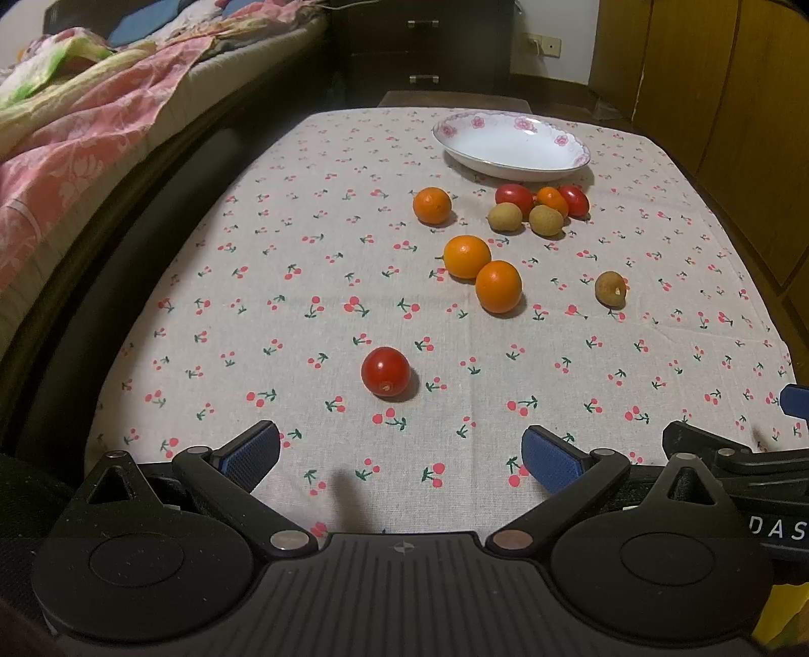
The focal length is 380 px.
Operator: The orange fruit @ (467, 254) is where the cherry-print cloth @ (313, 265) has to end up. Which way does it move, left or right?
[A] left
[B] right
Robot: [B] right
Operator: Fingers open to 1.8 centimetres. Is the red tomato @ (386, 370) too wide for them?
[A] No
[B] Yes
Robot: [B] Yes
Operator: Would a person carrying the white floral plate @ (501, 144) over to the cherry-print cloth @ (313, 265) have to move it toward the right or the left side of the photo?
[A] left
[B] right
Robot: [A] left
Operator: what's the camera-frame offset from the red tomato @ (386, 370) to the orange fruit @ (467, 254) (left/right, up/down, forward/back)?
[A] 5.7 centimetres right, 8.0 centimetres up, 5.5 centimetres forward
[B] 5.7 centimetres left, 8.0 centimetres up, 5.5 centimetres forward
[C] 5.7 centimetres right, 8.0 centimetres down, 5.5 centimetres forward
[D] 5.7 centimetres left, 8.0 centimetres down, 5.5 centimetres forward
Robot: [A] 5.7 centimetres right, 8.0 centimetres up, 5.5 centimetres forward
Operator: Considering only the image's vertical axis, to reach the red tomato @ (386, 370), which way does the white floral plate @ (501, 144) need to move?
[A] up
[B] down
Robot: [B] down
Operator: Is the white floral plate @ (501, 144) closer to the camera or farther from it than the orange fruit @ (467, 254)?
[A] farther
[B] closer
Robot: [A] farther
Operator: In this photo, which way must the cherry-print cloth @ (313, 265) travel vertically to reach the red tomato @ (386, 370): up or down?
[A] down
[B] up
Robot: [A] down
